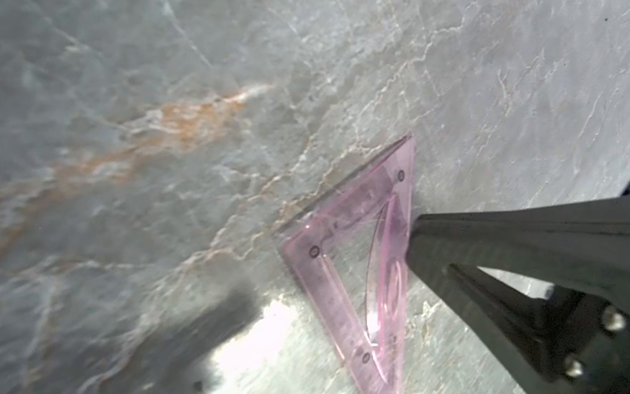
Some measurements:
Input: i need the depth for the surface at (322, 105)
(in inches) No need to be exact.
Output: 5 inches
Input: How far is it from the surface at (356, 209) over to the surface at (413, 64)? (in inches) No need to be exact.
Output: 2 inches
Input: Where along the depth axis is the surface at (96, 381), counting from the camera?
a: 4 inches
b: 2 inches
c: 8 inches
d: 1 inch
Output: a
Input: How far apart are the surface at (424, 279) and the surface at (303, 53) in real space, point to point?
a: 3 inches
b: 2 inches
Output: a
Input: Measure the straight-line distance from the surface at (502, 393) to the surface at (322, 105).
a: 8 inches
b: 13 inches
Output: a
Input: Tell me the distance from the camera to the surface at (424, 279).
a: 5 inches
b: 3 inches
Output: a
